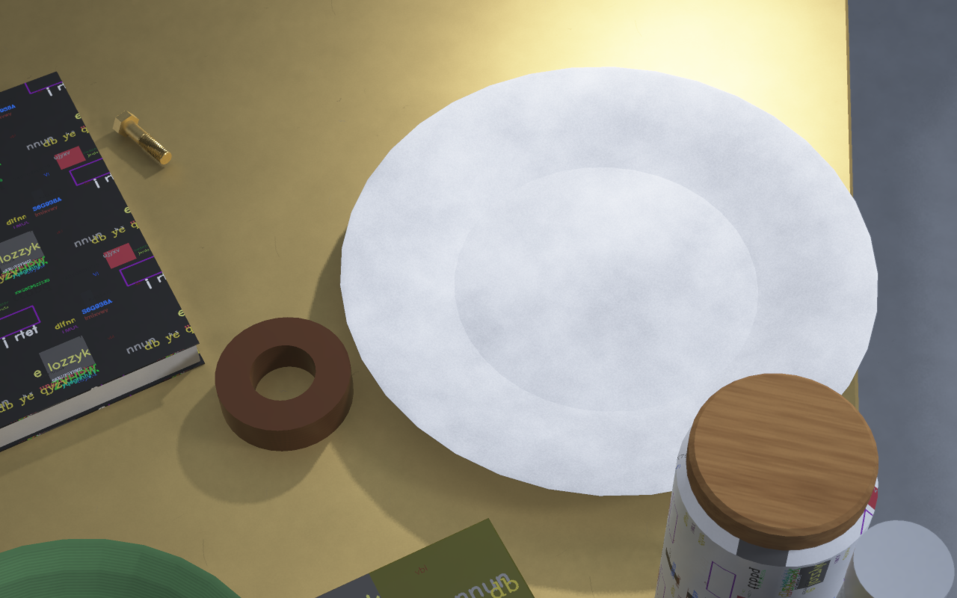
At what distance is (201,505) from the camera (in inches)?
30.25

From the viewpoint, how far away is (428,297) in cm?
82.7

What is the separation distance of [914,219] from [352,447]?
1.22m

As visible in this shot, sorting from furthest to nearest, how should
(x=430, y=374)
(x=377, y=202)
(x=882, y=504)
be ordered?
1. (x=882, y=504)
2. (x=377, y=202)
3. (x=430, y=374)

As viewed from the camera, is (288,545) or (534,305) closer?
(288,545)

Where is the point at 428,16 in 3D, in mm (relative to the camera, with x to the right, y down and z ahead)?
(-29, -166, 957)

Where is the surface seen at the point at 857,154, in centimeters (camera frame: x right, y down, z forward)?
(44.6, -17.0, 192.1)

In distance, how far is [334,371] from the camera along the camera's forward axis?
78.9 cm

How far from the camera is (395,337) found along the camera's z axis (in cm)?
80.3

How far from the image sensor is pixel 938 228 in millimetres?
1854

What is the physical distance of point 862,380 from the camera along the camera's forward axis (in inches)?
68.33

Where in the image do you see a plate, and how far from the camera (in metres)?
[599,271], 0.840 metres

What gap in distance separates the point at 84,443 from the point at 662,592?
0.958ft

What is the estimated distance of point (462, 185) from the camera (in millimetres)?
868

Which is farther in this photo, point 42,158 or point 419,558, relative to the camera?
point 42,158

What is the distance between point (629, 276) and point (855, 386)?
126mm

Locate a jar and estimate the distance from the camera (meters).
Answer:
(768, 492), 0.593 meters

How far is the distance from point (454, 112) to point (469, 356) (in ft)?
0.49

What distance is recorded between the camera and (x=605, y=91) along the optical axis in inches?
35.21
